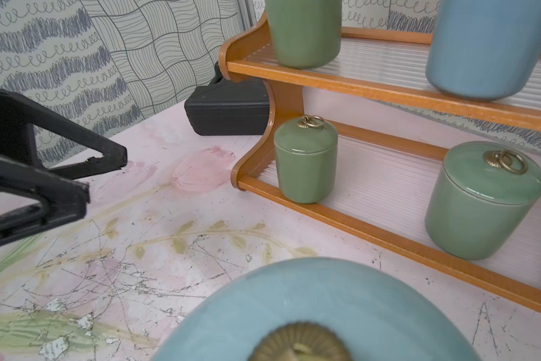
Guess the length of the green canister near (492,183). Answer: 10.6 centimeters
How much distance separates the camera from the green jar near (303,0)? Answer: 22.5 centimeters
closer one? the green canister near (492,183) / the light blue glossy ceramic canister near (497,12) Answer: the light blue glossy ceramic canister
